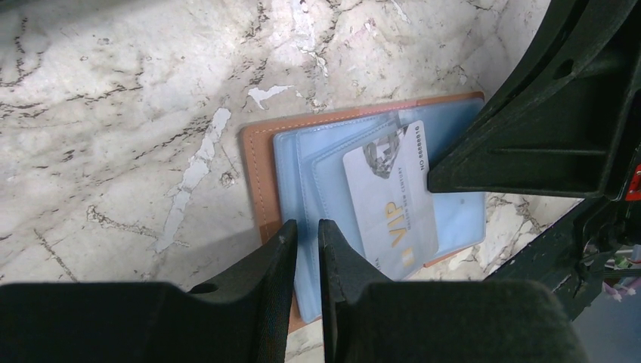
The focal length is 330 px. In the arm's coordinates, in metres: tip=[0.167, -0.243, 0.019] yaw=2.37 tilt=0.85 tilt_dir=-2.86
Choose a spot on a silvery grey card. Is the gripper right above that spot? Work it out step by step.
Silvery grey card: at (394, 205)
Where the gripper would land: (300, 222)
Error right in the image: about 0.055 m
Error up in the image: about 0.002 m
Image right, in the arm's axes = (cos(yaw), sin(yaw)) = (cos(2.37), sin(2.37)) = (-0.717, 0.697)
Image up, in the arm's axes = (-sin(yaw), cos(yaw)) = (-0.697, -0.717)
Move = error right * image right + error up * image up = 0.055 * (-0.717, 0.697) + 0.002 * (-0.697, -0.717) = (-0.041, 0.037) m
Target = tip + move = (0.167, -0.243) + (-0.041, 0.037) = (0.126, -0.206) m
Length of the move = sqrt((-0.041)^2 + 0.037^2) = 0.055 m
Lined up (within 0.02 m)? 0.055 >= 0.02, so no
